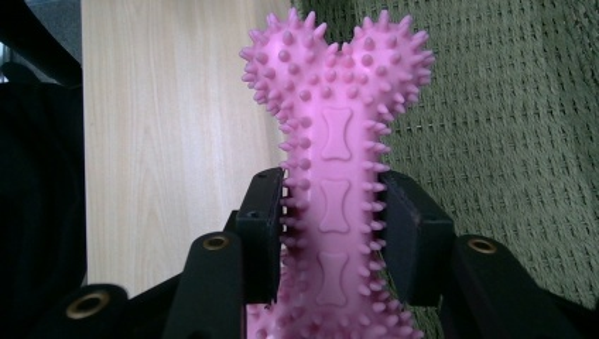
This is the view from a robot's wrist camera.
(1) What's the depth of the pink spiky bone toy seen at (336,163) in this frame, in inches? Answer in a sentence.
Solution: The pink spiky bone toy seen at (336,163) appears at a camera distance of 3.0 in.
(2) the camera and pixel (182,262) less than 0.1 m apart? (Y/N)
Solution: N
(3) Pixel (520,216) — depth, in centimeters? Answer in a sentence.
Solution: The distance between the lens and pixel (520,216) is 26.1 cm.
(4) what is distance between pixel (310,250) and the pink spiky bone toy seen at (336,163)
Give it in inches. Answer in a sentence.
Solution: distance from pixel (310,250) to the pink spiky bone toy seen at (336,163) is roughly 0.9 in
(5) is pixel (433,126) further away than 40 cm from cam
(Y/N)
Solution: N
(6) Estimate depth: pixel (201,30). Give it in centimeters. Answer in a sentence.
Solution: The depth of pixel (201,30) is 33.2 cm.
